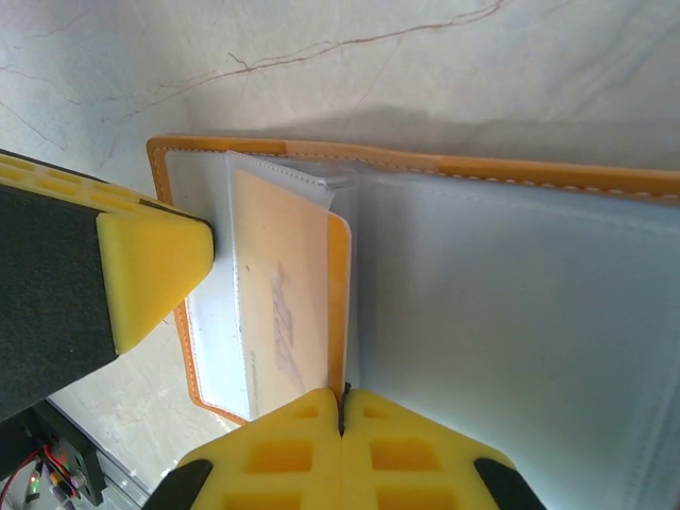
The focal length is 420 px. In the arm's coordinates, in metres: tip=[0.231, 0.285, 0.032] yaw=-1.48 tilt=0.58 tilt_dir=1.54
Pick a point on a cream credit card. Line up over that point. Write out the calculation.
Cream credit card: pixel (282, 308)
Going straight down, the gripper lands at: (382, 368)
Offset right in the picture ~ -0.026 m
Offset up in the picture ~ 0.013 m
Picture right, in the arm's axes = (cos(yaw), sin(yaw)) = (cos(-1.48), sin(-1.48)) = (0.091, -0.996)
Picture up, in the arm's axes = (-sin(yaw), cos(yaw)) = (0.996, 0.091)
Move = offset right * picture right + offset up * picture up = -0.026 * (0.091, -0.996) + 0.013 * (0.996, 0.091) = (0.011, 0.027) m
New position = tip + move = (0.231, 0.285) + (0.011, 0.027) = (0.242, 0.312) m
Length of the move = sqrt(0.011**2 + 0.027**2) = 0.029 m
Lined up to begin with (within 0.02 m)? 0.029 >= 0.02, so no
